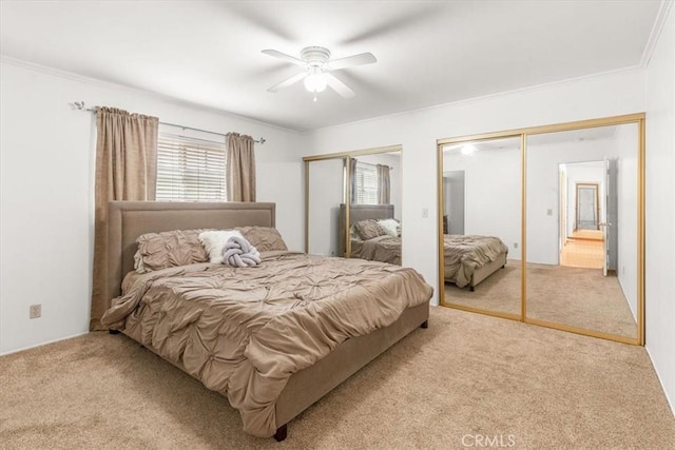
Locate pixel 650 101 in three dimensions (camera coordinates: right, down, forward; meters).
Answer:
(2.49, -0.98, 2.67)

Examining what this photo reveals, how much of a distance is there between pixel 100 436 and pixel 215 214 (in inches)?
102

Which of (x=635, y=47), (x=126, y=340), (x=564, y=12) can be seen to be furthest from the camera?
(x=126, y=340)

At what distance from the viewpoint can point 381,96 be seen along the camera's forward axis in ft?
12.2

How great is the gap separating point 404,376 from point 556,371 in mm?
1125

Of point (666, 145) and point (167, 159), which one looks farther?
point (167, 159)

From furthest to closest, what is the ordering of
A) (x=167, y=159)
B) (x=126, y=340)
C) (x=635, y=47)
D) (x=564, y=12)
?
1. (x=167, y=159)
2. (x=126, y=340)
3. (x=635, y=47)
4. (x=564, y=12)

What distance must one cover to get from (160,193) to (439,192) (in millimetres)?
3265

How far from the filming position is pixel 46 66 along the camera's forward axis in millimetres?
2936

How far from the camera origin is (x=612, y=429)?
1816mm

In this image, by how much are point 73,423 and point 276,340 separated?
4.24 feet

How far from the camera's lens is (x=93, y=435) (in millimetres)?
1800

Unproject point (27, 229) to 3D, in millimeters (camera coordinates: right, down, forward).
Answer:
(-2667, 36, 2895)

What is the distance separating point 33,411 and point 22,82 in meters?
2.62

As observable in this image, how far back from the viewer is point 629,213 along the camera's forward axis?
10.1 feet

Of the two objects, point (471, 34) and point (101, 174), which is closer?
point (471, 34)

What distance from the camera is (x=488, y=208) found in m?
3.93

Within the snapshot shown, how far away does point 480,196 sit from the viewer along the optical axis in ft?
13.0

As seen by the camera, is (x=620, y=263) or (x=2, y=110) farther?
(x=620, y=263)

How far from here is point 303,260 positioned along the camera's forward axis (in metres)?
3.60

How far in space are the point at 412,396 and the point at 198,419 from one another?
130 cm

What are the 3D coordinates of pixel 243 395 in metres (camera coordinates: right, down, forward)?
(-0.48, 0.88, 1.72)

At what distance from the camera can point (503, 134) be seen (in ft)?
11.8
